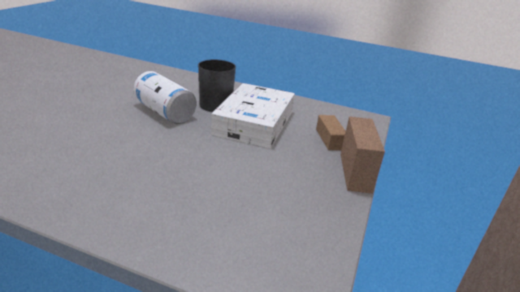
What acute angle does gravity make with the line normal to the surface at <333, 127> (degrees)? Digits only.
1
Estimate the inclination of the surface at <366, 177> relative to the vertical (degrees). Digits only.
0
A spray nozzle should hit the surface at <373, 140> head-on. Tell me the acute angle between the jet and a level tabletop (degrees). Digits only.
90
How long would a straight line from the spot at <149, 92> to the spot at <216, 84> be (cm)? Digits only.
12.4
